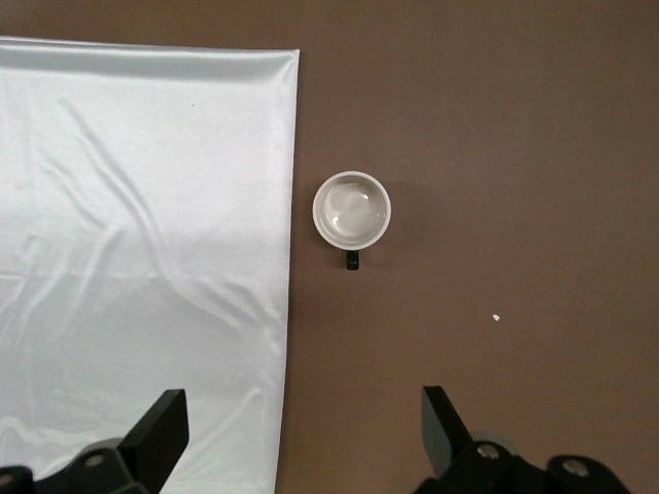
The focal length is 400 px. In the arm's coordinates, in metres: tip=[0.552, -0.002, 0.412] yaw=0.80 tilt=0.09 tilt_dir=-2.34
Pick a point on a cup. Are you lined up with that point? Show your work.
Cup: pixel (351, 203)
Going straight down, the gripper lands at: (345, 262)
Gap right in the picture ~ 0.007 m
Gap up in the picture ~ 0.077 m
Picture right, in the arm's axes = (cos(yaw), sin(yaw)) = (cos(0.80), sin(0.80)) = (0.697, 0.717)
Picture up, in the arm's axes = (-sin(yaw), cos(yaw)) = (-0.717, 0.697)
Move = gap right * picture right + gap up * picture up = 0.007 * (0.697, 0.717) + 0.077 * (-0.717, 0.697) = (-0.050, 0.059) m
New position = tip + move = (0.552, -0.002) + (-0.050, 0.059) = (0.502, 0.057) m
Distance to move = sqrt((-0.050)**2 + 0.059**2) = 0.077 m
Lined up (within 0.02 m)? 0.077 >= 0.02, so no
